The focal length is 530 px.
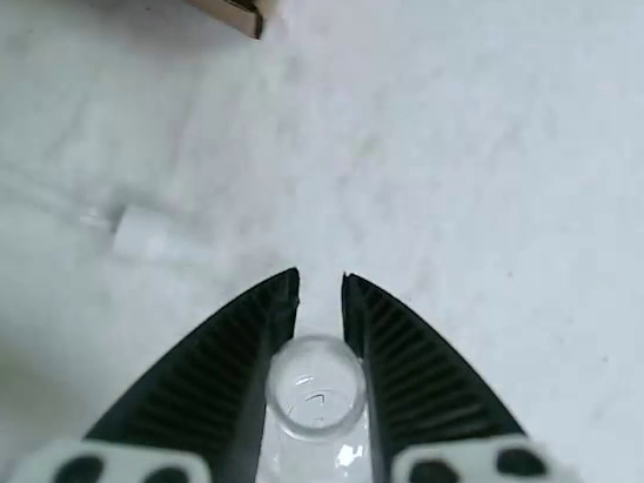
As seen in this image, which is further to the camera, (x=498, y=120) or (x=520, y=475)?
(x=498, y=120)

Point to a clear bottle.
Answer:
(316, 402)

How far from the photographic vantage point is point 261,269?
10.24 inches

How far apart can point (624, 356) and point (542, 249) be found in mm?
80

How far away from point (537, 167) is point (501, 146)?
0.023m

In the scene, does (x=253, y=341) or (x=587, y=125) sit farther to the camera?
(x=587, y=125)

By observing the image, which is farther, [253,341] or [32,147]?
[32,147]

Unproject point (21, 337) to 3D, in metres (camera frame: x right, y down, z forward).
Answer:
(-0.135, 0.043, 0.246)

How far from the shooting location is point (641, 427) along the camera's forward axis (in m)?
0.295

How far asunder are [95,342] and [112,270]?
0.112ft

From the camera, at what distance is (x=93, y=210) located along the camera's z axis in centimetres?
24.2

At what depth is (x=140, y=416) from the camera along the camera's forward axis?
0.090 metres

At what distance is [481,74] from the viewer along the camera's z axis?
0.255 metres

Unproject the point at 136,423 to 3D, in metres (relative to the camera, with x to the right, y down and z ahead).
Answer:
(-0.030, 0.030, 0.088)

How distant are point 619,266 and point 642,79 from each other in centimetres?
9.7

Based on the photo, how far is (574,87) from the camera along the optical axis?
0.857 ft

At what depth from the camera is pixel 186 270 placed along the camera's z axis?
9.84 inches

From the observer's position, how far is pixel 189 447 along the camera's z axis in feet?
0.280
